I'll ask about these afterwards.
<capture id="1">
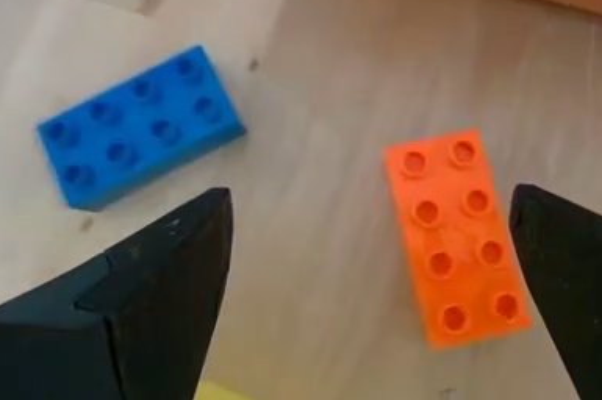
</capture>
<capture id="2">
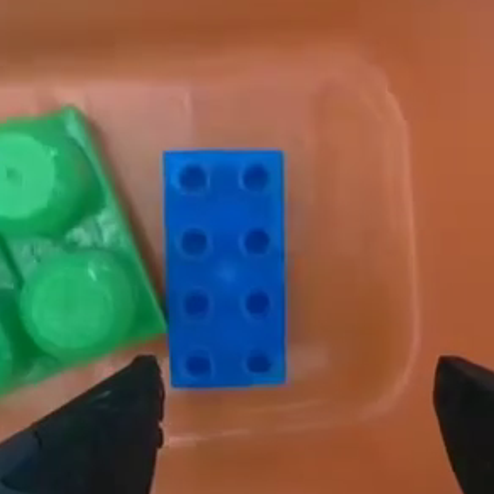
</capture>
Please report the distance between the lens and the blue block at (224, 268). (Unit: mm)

129

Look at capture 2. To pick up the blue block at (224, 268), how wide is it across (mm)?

28

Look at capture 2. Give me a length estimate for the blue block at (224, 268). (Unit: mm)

55

